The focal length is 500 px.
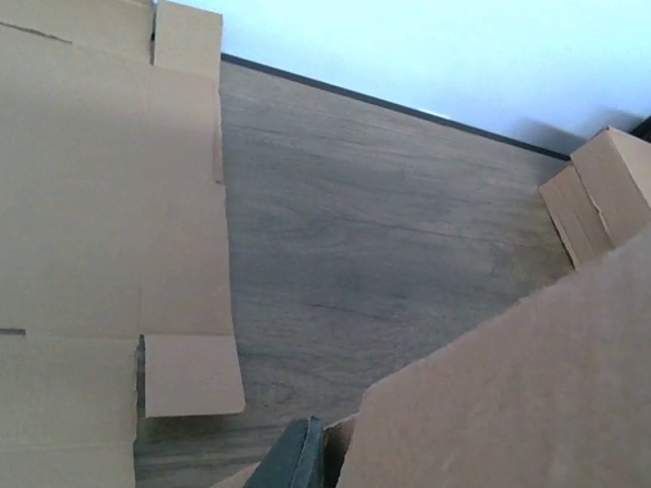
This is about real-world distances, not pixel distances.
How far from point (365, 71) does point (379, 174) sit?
140mm

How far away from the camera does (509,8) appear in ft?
1.74

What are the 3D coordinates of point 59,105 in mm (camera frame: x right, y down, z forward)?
(-194, -101, 380)

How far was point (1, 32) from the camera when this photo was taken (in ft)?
1.29

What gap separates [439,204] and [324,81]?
0.628 feet

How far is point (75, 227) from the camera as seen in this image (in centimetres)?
33.2

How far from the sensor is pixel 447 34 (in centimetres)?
54.6

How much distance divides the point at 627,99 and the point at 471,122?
22.8cm

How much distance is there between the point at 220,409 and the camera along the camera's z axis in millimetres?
306

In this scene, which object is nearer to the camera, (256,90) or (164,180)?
(164,180)

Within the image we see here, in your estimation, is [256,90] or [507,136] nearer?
[256,90]

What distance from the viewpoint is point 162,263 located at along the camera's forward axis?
1.130 feet

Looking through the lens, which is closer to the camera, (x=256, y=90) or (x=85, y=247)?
(x=85, y=247)

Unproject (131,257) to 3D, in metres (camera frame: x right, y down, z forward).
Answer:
(-0.128, 0.009, 0.338)

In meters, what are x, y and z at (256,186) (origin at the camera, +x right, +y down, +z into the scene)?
(-0.057, -0.047, 0.425)

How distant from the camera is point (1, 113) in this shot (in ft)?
1.17

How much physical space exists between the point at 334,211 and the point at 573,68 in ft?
1.29

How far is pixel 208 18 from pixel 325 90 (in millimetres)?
151

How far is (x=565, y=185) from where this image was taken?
0.60m

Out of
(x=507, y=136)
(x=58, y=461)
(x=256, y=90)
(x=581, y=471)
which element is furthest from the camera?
(x=507, y=136)

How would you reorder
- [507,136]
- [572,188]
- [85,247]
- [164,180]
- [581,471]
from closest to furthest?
[581,471], [85,247], [164,180], [572,188], [507,136]

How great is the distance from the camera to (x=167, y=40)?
440 mm

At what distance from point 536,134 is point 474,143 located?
15.0cm
